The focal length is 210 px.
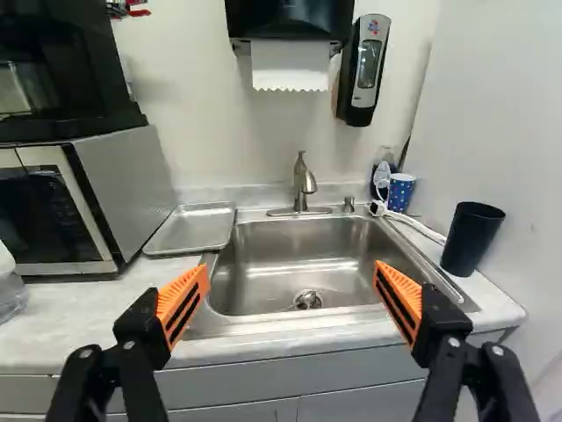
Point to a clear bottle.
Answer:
(384, 167)

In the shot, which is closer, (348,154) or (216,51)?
(216,51)

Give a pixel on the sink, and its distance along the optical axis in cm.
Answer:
(263, 255), 81.9 cm

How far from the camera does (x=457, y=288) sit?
47.9 centimetres

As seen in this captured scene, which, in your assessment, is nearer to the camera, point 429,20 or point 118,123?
point 118,123

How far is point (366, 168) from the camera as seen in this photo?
88.7 cm

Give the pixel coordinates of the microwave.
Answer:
[123, 189]

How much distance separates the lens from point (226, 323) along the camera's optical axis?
1.340 ft

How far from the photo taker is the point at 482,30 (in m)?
0.48

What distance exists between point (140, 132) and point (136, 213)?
0.791ft

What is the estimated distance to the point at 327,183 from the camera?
2.896 ft

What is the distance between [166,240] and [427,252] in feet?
2.52

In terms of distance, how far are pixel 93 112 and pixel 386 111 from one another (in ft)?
2.91

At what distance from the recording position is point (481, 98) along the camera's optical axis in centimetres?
50.0

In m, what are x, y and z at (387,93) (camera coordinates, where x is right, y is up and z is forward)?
(0.357, 0.455, 0.755)

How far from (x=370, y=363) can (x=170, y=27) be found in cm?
102.4

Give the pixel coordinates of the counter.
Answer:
(105,308)

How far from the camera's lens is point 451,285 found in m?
0.49

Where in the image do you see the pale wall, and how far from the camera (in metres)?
(509,149), 0.443 metres

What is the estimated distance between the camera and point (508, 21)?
0.42 meters

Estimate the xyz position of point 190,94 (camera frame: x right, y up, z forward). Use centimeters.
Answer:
(-32.7, 41.5, 69.4)

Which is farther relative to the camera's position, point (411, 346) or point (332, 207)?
point (332, 207)
